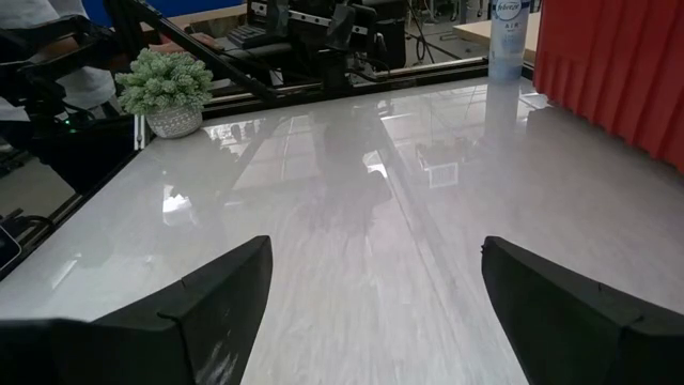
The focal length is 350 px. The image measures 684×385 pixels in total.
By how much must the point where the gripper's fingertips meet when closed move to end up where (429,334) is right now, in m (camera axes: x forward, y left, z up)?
(0.113, -0.046, -0.072)

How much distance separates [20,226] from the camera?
41.4 centimetres

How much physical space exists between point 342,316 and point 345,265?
51 mm

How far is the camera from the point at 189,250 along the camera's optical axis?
333 millimetres

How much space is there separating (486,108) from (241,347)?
543mm

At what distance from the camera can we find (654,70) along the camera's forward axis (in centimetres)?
32.2

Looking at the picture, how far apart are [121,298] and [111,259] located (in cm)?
7.3

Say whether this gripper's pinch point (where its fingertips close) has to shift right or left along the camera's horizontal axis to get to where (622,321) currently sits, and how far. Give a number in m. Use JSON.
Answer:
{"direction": "right", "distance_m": 0.038}

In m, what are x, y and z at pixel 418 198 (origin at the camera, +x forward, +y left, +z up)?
(0.356, -0.079, -0.004)

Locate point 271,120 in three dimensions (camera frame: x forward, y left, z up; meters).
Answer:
(0.621, 0.125, 0.133)

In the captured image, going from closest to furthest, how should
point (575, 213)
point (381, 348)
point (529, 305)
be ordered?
point (529, 305) → point (381, 348) → point (575, 213)

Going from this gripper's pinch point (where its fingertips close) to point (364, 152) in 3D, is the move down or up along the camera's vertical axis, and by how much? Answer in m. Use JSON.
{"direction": "up", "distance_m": 0.075}

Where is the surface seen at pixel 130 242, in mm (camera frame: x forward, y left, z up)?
(364, 224, -51)

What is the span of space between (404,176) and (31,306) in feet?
1.24

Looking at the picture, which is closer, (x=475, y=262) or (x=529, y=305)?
(x=529, y=305)

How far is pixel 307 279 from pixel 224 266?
0.21m

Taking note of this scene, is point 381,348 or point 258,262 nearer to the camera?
point 258,262

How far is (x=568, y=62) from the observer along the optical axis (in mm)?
443

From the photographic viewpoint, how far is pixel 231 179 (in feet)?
1.49

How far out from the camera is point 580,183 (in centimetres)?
33.6

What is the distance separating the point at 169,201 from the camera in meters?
0.43

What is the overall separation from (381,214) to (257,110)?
45.5 centimetres

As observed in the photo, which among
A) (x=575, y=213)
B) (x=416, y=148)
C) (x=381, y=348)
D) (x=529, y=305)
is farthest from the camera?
(x=416, y=148)

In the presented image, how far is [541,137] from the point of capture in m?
0.43

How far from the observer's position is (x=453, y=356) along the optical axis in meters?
0.21

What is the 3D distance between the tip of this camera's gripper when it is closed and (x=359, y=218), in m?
0.23

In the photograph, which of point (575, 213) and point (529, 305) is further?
point (575, 213)
